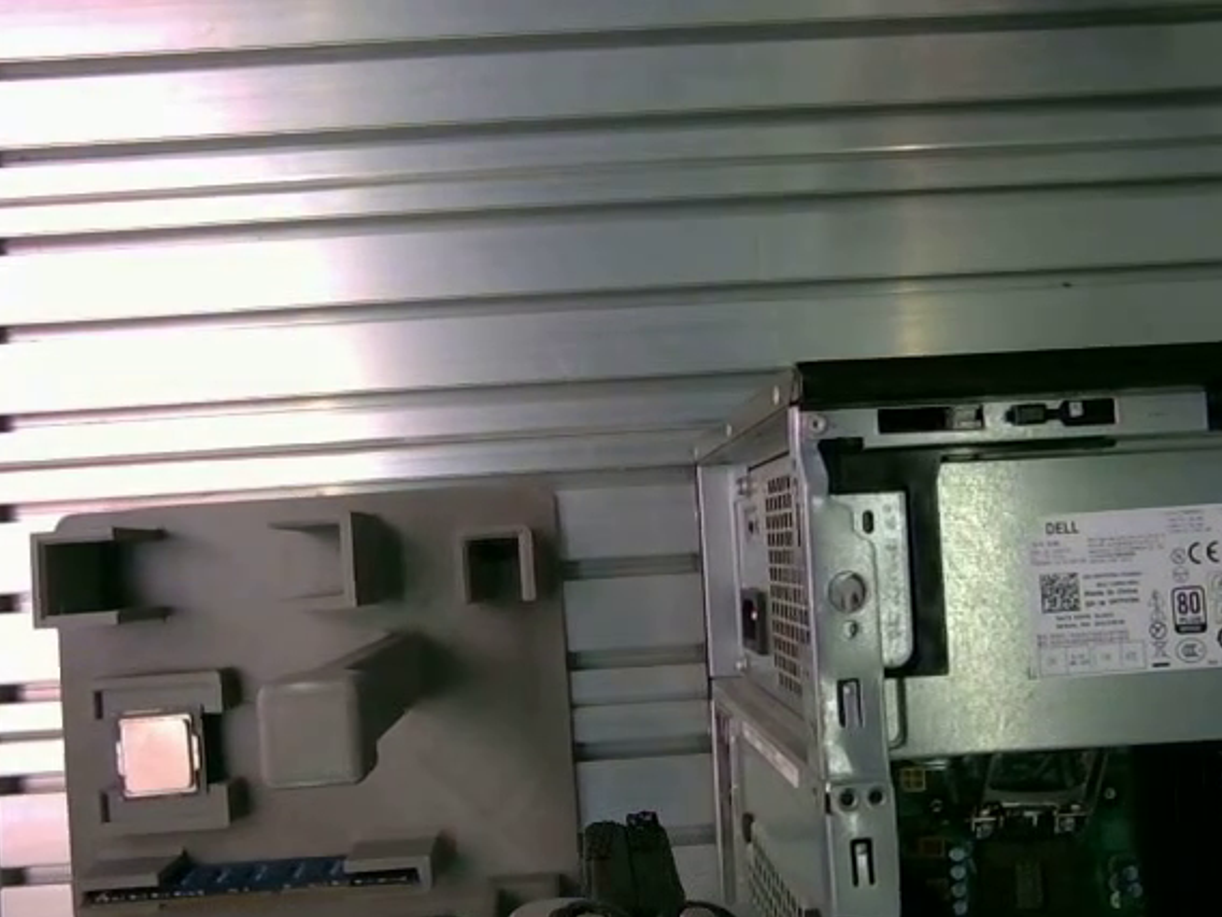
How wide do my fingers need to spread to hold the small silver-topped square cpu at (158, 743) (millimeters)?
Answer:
34
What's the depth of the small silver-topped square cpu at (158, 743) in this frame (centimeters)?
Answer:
35.4
